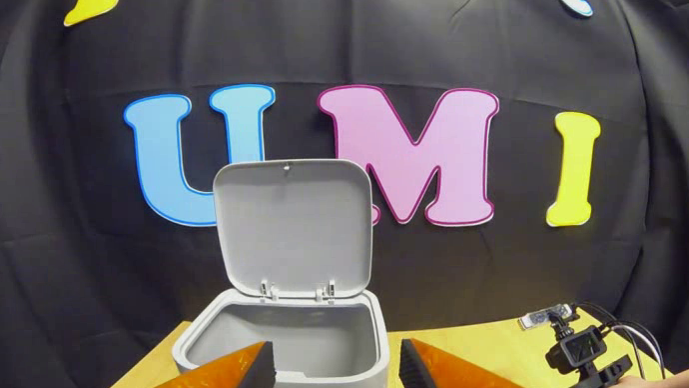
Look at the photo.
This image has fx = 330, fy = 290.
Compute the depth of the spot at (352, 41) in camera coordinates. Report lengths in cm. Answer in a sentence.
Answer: The depth is 57.5 centimeters.
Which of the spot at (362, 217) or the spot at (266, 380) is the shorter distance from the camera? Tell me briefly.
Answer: Going with the spot at (266, 380).
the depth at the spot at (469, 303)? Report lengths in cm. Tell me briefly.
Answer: About 68.8 centimeters from the camera.
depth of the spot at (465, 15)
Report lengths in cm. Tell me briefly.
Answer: Maybe 56.0 centimeters.
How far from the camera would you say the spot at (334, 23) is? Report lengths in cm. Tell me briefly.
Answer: About 56.9 centimeters from the camera.
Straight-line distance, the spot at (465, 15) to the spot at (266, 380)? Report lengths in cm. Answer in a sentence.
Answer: I get 76.0 centimeters.
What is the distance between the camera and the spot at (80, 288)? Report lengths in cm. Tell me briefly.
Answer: Around 63.3 centimeters.
